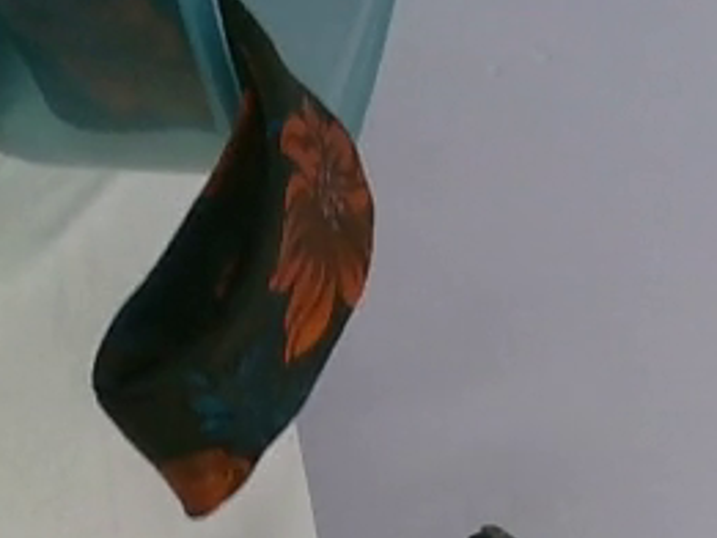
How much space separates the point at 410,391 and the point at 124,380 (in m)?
0.455

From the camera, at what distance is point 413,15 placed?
0.531 meters

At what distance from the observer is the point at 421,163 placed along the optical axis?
552 mm

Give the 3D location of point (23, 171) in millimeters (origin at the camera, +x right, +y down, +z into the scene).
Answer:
(-85, -25, 272)

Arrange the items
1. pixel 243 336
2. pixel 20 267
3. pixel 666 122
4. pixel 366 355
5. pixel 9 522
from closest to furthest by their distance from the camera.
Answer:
pixel 243 336
pixel 9 522
pixel 20 267
pixel 666 122
pixel 366 355

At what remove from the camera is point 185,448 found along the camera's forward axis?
147mm

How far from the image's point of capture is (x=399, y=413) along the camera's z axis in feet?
1.954

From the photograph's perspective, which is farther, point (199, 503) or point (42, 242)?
point (42, 242)

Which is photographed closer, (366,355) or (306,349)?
(306,349)

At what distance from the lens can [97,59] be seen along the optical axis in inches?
8.11

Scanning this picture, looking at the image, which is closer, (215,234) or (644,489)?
(215,234)

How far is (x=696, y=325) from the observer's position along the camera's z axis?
564 millimetres

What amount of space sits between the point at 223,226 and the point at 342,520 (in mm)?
487

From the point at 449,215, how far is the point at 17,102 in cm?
35.1

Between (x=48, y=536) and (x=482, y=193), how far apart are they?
34.2 centimetres

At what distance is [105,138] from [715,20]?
36.6 centimetres

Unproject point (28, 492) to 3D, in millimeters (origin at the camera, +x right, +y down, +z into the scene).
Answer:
(-79, 54, 250)

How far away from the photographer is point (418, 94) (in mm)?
541

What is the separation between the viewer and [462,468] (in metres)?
0.603

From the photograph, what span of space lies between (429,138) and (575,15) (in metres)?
0.085

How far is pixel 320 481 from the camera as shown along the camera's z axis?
0.614 m

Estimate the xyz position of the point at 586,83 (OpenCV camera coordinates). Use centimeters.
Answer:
(10.4, -8.4, 53.2)

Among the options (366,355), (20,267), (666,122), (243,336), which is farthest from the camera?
(366,355)
